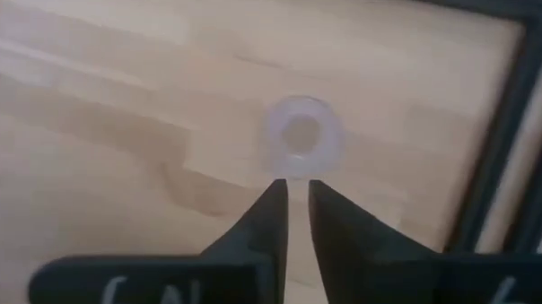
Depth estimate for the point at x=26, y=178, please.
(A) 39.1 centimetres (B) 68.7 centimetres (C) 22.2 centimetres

A

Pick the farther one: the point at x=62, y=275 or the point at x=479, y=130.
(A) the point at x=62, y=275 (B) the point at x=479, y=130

B

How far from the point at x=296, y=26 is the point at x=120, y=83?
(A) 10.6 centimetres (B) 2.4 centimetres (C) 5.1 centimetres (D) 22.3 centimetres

D

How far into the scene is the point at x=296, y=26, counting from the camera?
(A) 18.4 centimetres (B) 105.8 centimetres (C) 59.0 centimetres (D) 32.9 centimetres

D

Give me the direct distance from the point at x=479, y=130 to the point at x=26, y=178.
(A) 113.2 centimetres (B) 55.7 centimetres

B

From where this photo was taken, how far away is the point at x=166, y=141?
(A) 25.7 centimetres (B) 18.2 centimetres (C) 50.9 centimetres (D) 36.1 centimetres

D

